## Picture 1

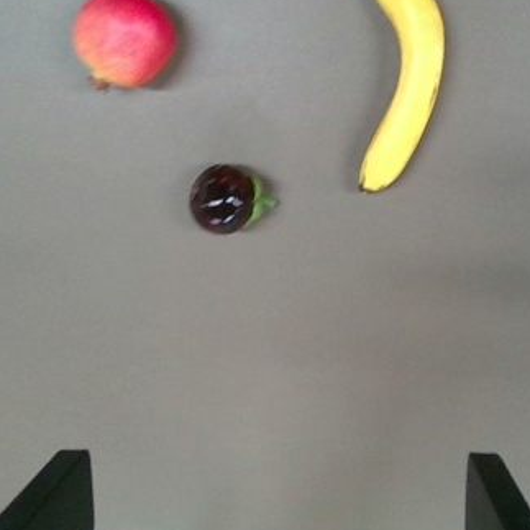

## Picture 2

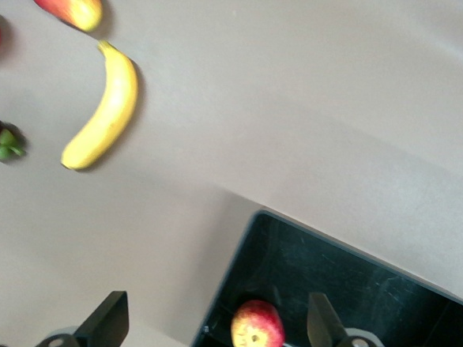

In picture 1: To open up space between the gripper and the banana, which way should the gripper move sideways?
left
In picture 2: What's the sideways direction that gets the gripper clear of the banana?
right
